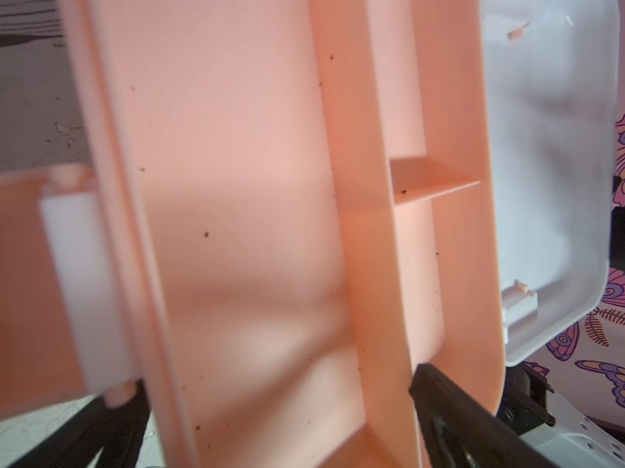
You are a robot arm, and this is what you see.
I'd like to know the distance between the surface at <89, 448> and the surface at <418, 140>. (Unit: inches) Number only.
5.3

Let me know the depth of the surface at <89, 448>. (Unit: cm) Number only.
6.0

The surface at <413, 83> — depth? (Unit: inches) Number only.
4.0

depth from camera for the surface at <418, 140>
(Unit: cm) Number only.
10.6

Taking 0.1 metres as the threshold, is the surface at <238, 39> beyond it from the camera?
no

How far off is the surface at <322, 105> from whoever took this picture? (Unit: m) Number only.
0.086

